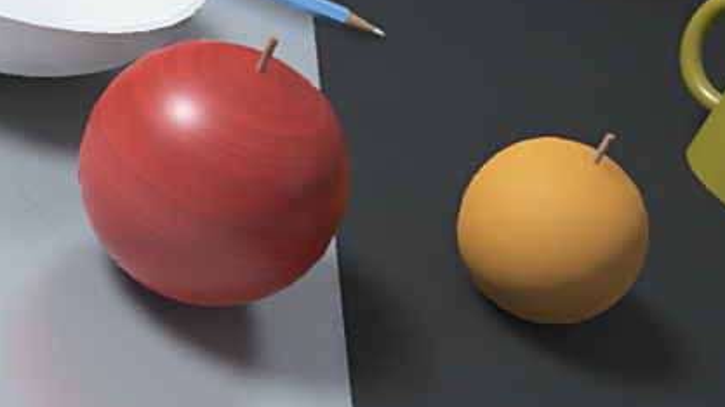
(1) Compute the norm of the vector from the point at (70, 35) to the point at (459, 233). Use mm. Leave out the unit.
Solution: 137
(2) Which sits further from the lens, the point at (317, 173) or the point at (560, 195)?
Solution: point at (560, 195)
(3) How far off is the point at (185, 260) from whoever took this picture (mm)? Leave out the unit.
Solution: 341
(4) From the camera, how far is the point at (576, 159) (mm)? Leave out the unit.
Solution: 420
